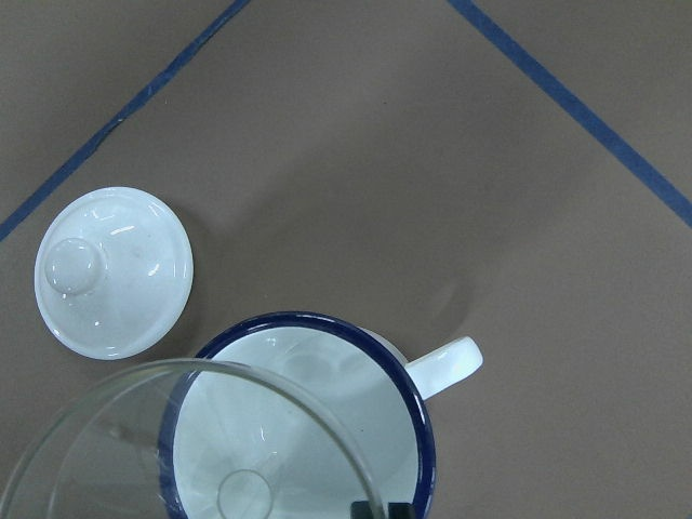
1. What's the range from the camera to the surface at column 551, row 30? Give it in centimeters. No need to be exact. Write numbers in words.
Twenty-nine centimetres
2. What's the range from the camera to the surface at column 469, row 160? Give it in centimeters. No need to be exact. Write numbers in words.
Twenty-nine centimetres
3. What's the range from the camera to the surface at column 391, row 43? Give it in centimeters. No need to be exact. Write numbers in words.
Thirty-one centimetres
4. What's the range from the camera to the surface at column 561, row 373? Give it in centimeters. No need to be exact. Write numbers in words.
Twenty-seven centimetres
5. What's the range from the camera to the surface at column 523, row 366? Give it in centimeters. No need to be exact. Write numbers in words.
Twenty-seven centimetres
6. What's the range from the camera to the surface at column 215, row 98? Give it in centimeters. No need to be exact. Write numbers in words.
Thirty-two centimetres
